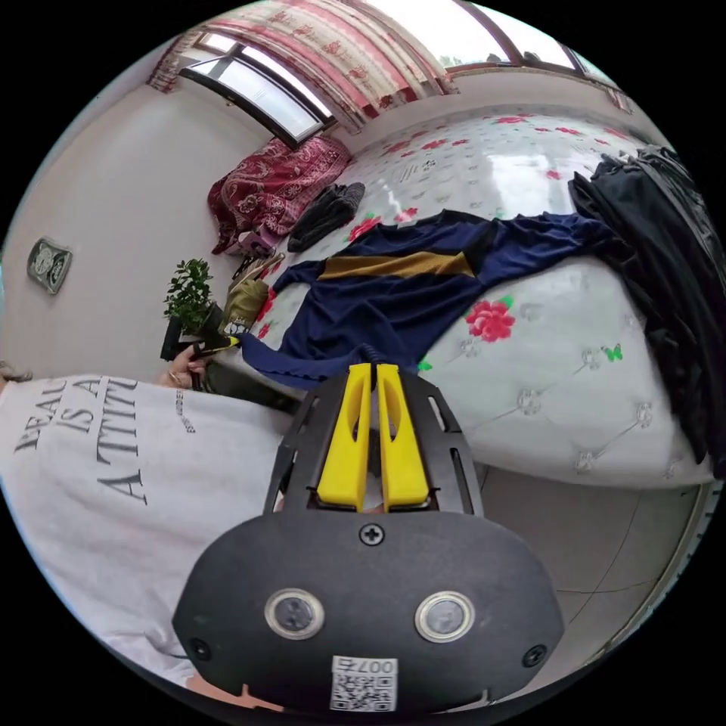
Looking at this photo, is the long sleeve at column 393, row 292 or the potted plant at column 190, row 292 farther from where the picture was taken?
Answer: Looks like the potted plant.
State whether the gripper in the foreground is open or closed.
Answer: The gripper's yellow jaws are closed or nearly closed.
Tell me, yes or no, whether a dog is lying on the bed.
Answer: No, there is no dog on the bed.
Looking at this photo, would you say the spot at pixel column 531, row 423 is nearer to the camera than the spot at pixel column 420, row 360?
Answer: yep
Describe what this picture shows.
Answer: A gripper with yellow jaws points at a bed with a floral cover, where a navy long-sleeved top is spread out near other dark clothes, with a person in a printed white shirt at the left.
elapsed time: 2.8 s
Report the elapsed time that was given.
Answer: 2.8 s
